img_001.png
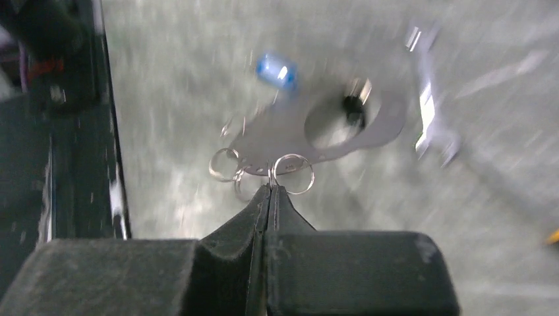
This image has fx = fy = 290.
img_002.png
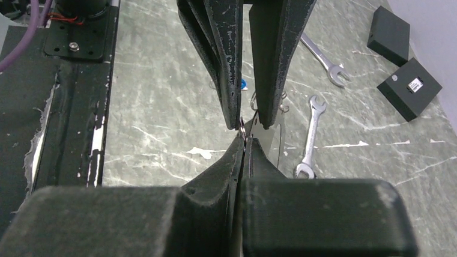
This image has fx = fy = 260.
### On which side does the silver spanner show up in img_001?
right

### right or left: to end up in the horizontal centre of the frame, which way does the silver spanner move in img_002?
left

